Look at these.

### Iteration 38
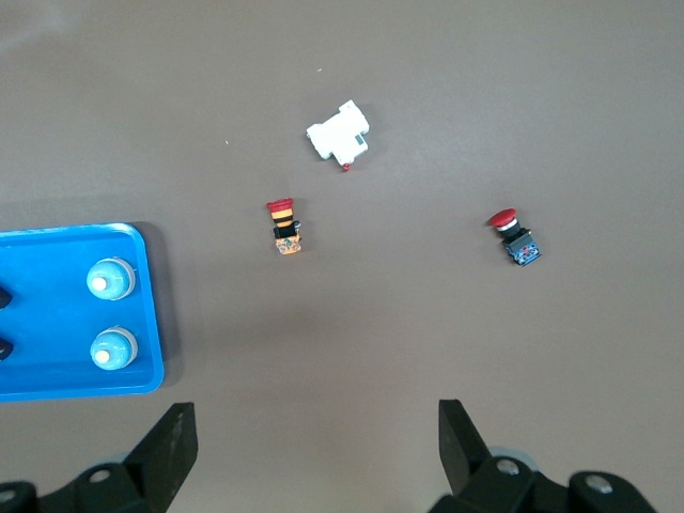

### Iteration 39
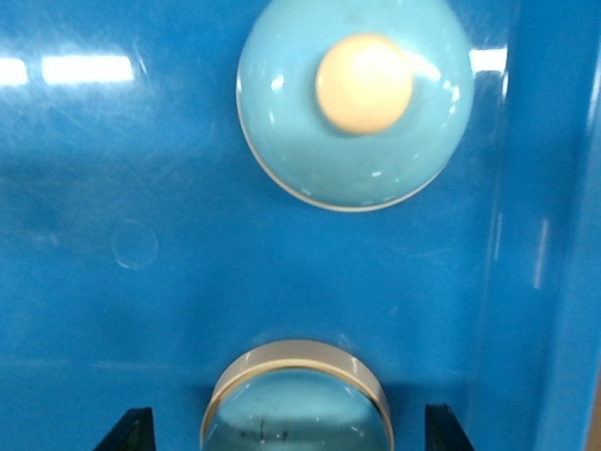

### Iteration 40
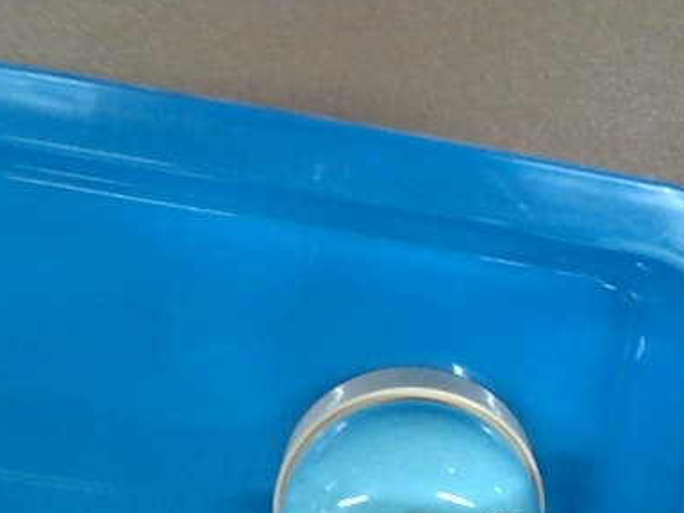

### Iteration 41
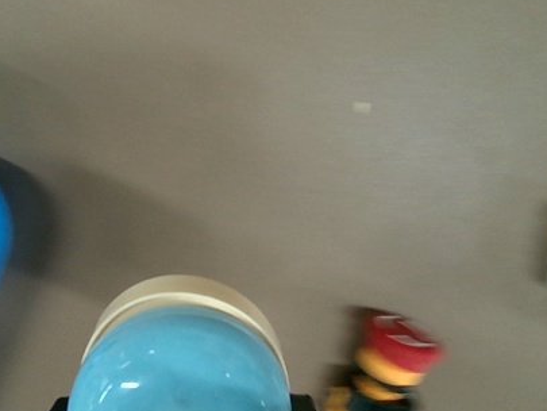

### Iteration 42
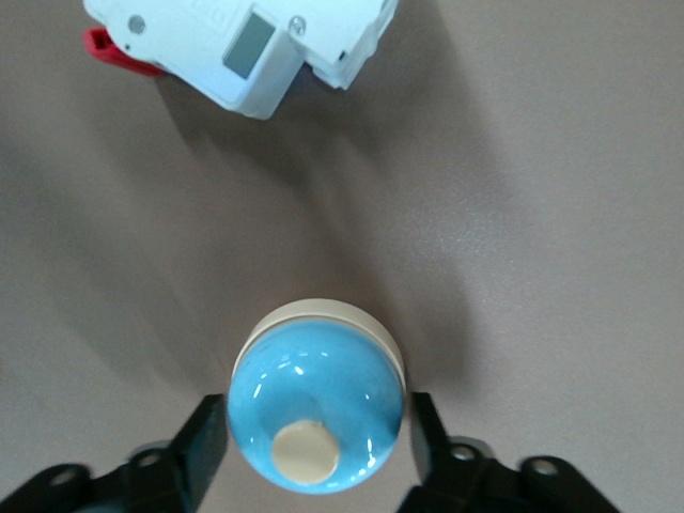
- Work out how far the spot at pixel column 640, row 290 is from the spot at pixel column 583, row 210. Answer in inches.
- Measured point to point, the spot at pixel column 640, row 290 and the spot at pixel column 583, row 210 are 1.4 in apart.
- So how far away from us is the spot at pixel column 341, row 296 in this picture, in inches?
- The image puts the spot at pixel column 341, row 296 at a depth of 5.8 in.
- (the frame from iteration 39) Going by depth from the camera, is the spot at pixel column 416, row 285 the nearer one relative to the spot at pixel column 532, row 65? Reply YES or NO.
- NO
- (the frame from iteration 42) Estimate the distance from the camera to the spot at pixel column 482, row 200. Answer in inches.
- Looking through the camera, the spot at pixel column 482, row 200 is about 5.4 in away.
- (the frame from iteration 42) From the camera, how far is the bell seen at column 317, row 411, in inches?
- The range from the camera to the bell seen at column 317, row 411 is 4.6 in.
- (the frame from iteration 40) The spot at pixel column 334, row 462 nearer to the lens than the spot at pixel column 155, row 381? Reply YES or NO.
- YES
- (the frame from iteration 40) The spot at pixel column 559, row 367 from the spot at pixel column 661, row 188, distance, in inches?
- The Euclidean distance from the spot at pixel column 559, row 367 to the spot at pixel column 661, row 188 measures 2.1 in.
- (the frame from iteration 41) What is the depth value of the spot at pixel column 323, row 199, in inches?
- The z-distance from the camera to the spot at pixel column 323, row 199 is 10.8 in.
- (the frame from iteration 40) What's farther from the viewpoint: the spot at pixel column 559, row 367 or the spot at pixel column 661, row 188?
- Comparing the spot at pixel column 661, row 188 and the spot at pixel column 559, row 367, the more distant object is the spot at pixel column 559, row 367.
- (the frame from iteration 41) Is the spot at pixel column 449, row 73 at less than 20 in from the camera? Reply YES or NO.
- YES
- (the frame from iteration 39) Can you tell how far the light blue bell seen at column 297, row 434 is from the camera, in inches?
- Seen from the camera, the light blue bell seen at column 297, row 434 lies at a depth of 4.9 in.
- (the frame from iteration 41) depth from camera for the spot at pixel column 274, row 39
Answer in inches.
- The spot at pixel column 274, row 39 sits 10.1 in from the camera.
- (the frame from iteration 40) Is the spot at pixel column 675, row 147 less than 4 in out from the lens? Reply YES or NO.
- NO
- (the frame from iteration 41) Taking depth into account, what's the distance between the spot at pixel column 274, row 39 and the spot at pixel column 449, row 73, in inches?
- The straight-line distance between the spot at pixel column 274, row 39 and the spot at pixel column 449, row 73 is 3.4 in.
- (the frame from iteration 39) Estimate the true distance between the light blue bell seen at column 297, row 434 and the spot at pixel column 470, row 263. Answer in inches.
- The estimated distance from the spot at pixel column 470, row 263 to the light blue bell seen at column 297, row 434 is 2.9 in.
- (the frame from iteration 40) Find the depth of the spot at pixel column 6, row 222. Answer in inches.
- The camera is separated from the spot at pixel column 6, row 222 by 6.5 in.
